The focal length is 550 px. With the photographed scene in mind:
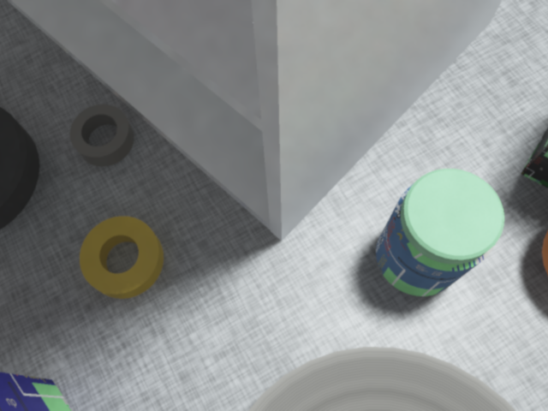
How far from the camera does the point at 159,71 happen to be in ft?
1.643

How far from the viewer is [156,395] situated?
1.356 ft

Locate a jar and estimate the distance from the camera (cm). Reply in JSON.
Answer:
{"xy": [439, 231], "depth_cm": 34.5}

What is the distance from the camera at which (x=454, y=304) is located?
434mm

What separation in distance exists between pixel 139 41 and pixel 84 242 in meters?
0.202

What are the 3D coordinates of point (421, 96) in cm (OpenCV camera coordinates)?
(13.1, -9.8, 50.0)

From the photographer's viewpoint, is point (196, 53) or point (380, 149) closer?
point (196, 53)

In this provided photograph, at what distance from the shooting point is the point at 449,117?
0.492m

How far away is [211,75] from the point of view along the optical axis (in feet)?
0.969

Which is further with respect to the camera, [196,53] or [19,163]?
[19,163]

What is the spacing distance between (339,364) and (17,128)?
328 millimetres

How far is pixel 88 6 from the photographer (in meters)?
0.530

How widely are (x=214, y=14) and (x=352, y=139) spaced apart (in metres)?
0.148

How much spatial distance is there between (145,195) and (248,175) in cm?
9.2

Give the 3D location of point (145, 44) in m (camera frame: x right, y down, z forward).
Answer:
(-0.121, -0.152, 0.512)

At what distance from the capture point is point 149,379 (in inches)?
16.43

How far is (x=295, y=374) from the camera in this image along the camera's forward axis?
0.398m
